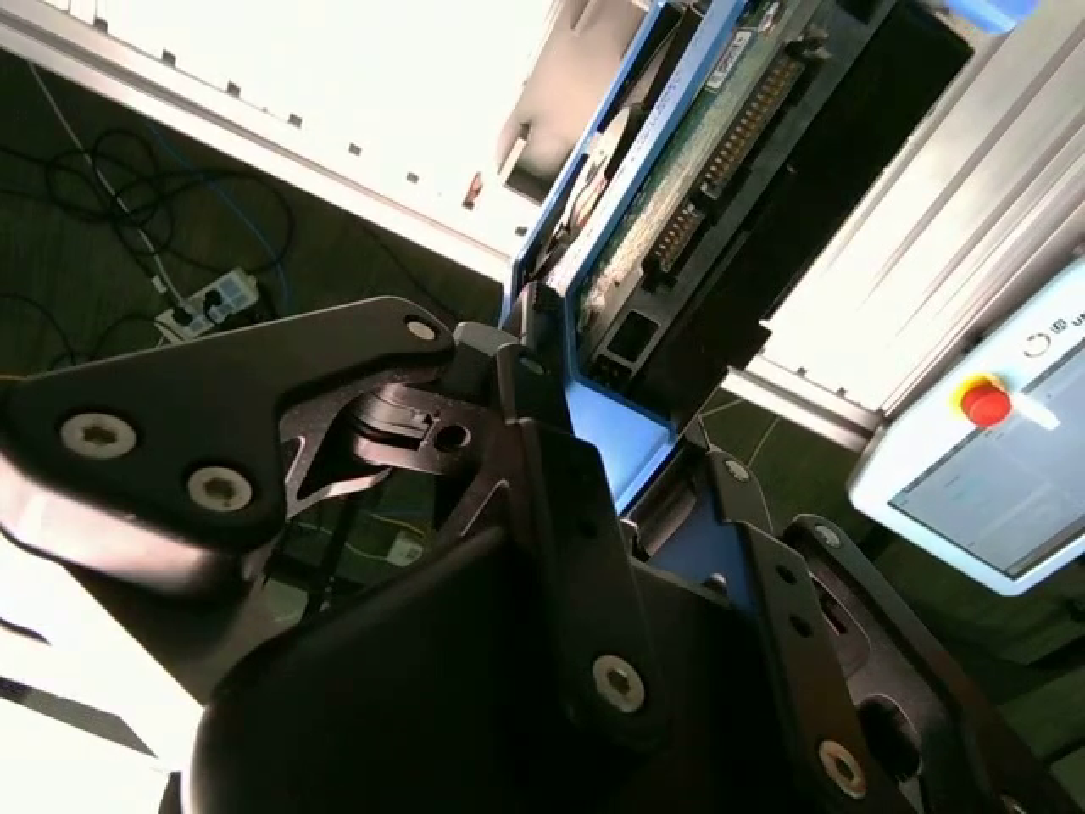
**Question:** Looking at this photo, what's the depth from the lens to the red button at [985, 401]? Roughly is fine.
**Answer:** 46 cm

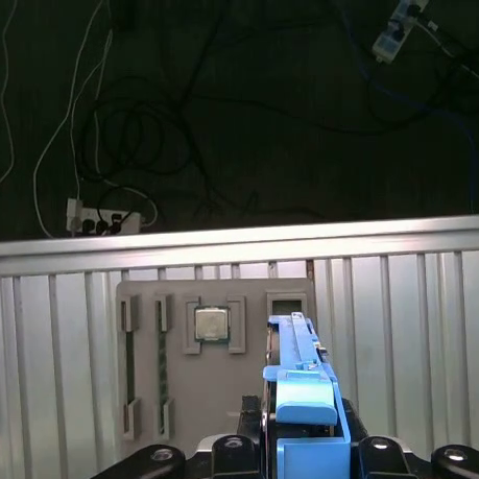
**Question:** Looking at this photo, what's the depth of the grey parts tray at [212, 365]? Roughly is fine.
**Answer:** 44 cm

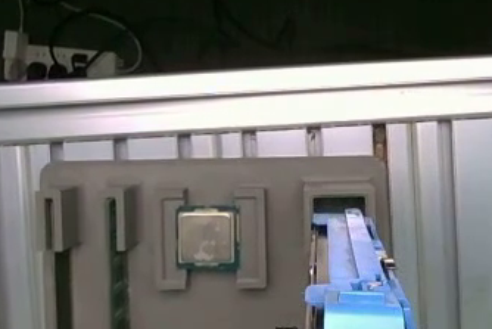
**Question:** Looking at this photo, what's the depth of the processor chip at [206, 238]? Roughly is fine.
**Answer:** 34 cm

